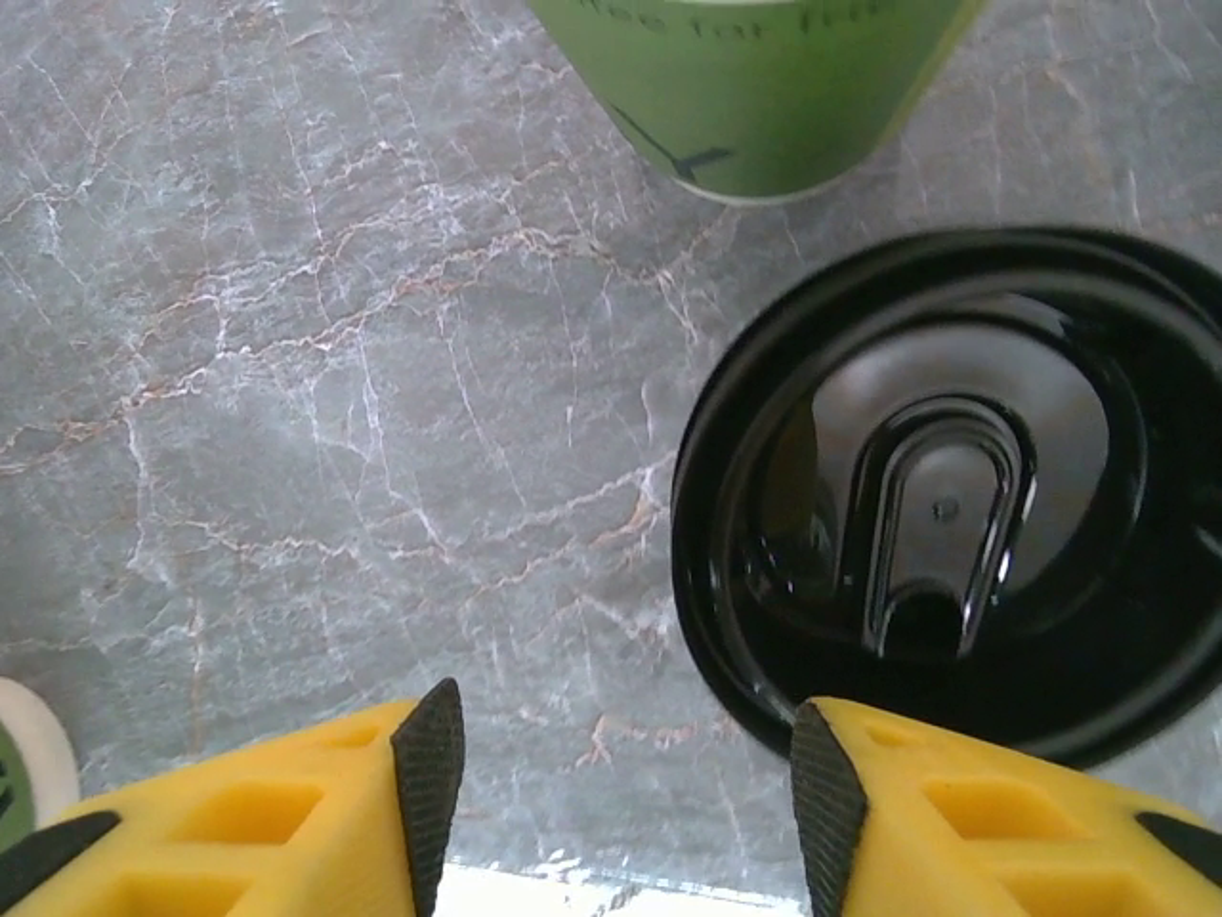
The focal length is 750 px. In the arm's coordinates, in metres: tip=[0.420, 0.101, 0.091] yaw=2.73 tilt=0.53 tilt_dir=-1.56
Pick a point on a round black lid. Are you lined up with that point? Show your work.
Round black lid: pixel (953, 497)
Where the gripper would land: (673, 656)
Error right in the picture ~ 0.047 m
Error up in the picture ~ 0.028 m
Picture right, in the arm's axes = (cos(yaw), sin(yaw)) = (cos(2.73), sin(2.73)) = (-0.916, 0.400)
Picture up, in the arm's axes = (-sin(yaw), cos(yaw)) = (-0.400, -0.916)
Move = error right * picture right + error up * picture up = 0.047 * (-0.916, 0.400) + 0.028 * (-0.400, -0.916) = (-0.054, -0.007) m
Target = tip + move = (0.420, 0.101) + (-0.054, -0.007) = (0.366, 0.094) m
Distance to move = sqrt((-0.054)**2 + (-0.007)**2) = 0.054 m
Lined up (within 0.02 m)? 0.054 >= 0.02, so no
